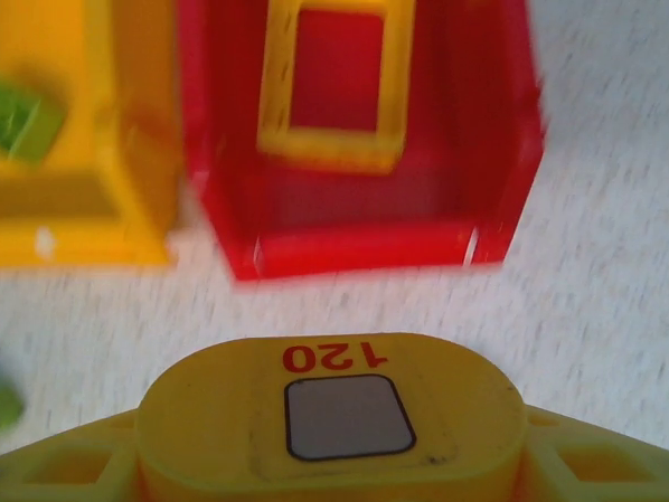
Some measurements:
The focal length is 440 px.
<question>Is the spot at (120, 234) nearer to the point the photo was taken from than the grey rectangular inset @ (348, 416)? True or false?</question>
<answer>False</answer>
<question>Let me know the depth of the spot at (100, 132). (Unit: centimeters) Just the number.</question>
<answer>15.1</answer>
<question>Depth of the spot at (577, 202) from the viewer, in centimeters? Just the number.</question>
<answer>22.2</answer>
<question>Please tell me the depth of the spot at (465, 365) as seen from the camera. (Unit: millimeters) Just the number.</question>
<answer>80</answer>
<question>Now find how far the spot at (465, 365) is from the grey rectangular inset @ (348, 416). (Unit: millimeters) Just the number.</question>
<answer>26</answer>
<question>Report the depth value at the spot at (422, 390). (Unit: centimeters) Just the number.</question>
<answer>7.3</answer>
